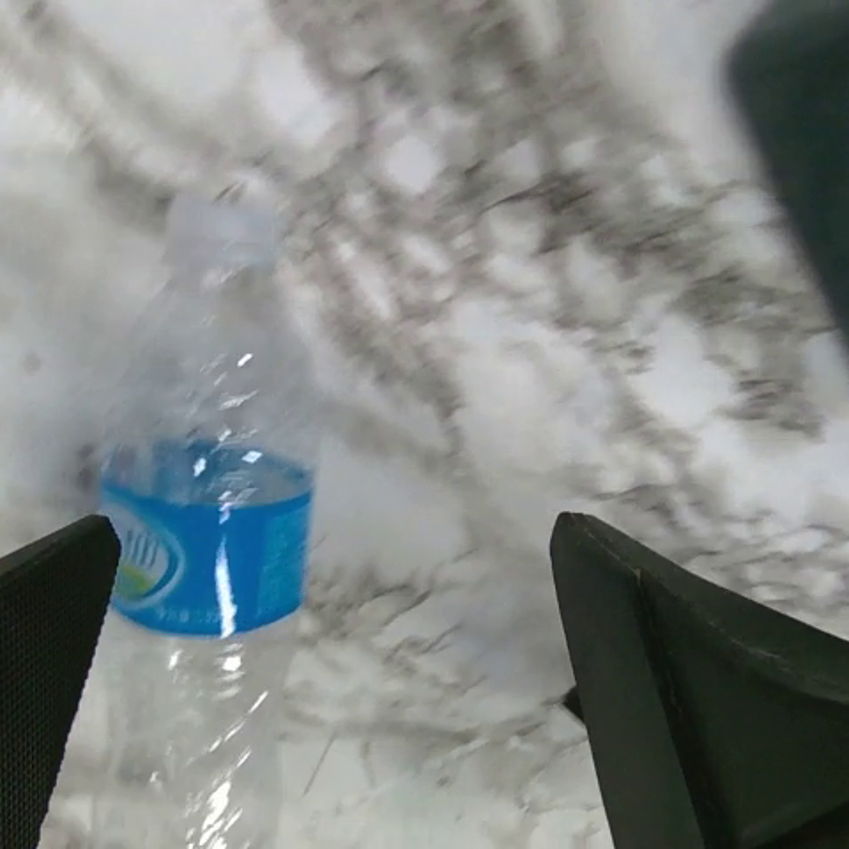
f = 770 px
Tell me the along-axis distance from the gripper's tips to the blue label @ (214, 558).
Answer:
1.0 inches
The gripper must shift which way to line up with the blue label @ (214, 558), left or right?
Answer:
Left
